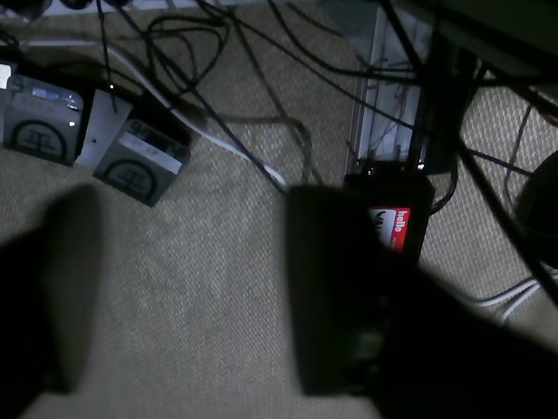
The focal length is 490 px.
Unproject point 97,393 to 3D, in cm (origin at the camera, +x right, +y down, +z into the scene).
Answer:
(-33.0, 33.5, 85.0)

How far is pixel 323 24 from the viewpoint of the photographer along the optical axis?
1.866 ft

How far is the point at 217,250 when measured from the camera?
2.289 ft

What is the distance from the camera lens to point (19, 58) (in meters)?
0.545

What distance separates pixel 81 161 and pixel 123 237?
0.128 meters

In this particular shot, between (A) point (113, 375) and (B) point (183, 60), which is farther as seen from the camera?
(A) point (113, 375)

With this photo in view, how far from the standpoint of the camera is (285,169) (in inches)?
25.80

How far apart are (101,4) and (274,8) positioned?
0.646ft

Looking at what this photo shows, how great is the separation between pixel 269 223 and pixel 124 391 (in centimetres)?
43.9

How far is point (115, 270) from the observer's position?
0.712 metres

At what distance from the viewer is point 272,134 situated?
0.634 m

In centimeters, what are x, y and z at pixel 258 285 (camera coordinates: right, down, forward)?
(-3.2, 11.2, 73.0)

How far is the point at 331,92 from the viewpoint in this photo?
611 millimetres

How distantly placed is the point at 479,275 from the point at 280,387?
362 mm

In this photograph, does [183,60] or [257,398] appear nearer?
[183,60]

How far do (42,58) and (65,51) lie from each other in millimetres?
30

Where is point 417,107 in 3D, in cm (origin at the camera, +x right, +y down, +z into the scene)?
(14.0, -10.5, 54.3)

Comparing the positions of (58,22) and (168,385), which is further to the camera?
(168,385)

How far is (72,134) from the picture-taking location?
56.9 cm

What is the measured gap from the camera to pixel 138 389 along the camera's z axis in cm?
84.3

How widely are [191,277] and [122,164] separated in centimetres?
21.1
